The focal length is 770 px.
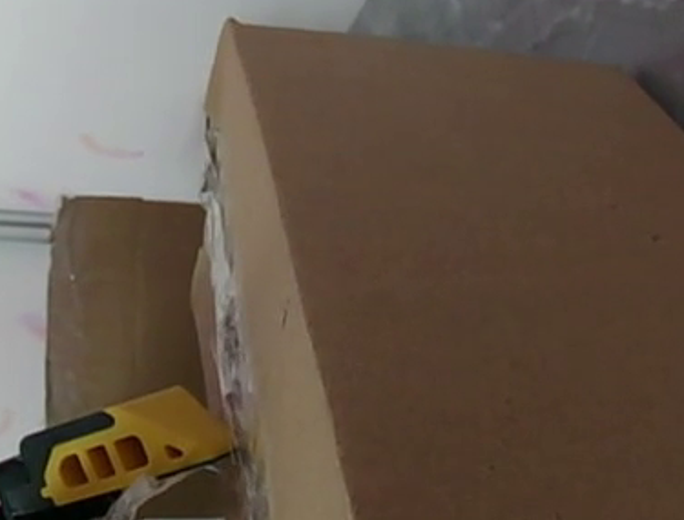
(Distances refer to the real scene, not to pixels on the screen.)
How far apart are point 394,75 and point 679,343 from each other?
0.386 feet

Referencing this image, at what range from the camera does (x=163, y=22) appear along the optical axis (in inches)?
23.71

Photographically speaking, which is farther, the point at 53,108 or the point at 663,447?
the point at 53,108

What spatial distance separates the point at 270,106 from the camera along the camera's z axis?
8.18 inches

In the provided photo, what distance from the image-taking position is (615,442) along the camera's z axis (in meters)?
0.141

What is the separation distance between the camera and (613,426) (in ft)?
0.474

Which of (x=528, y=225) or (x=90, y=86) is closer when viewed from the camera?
(x=528, y=225)

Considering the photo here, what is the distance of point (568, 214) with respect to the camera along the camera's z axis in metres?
0.194

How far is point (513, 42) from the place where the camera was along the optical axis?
39.0cm

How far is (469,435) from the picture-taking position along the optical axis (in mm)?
140

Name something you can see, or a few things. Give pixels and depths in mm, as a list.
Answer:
- box (566, 385): 151 mm

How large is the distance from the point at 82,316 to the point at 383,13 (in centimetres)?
31.2

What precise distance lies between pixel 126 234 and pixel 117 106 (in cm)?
24.5

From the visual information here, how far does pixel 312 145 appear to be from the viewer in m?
0.198

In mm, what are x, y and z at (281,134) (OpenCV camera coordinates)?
(-16, -33, 200)

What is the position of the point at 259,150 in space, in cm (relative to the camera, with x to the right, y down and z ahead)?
(-2.1, -2.8, 19.8)

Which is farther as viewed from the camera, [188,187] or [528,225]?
[188,187]

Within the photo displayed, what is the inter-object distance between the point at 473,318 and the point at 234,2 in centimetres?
48.9
